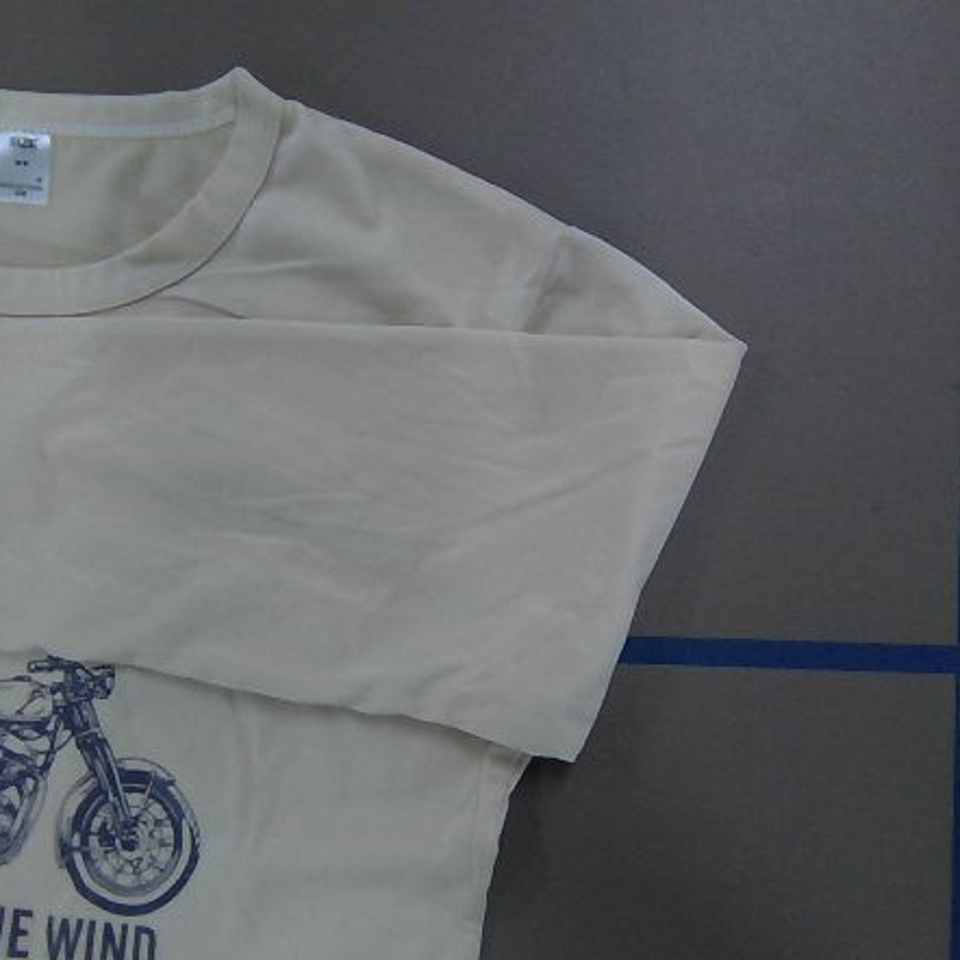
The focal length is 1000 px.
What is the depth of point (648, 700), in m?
0.354
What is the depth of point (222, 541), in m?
0.357
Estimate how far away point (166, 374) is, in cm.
36.1
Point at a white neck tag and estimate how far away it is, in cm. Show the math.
Position in the image: (20, 150)
Edges: (22, 131), (22, 203)
Apparent size = 203 − 131 = 72 px
True size ≈ 2.7 cm
Depth = focal length × true size ÷ apparent size = 1000 × 2.7 ÷ 72 = 37.5 cm
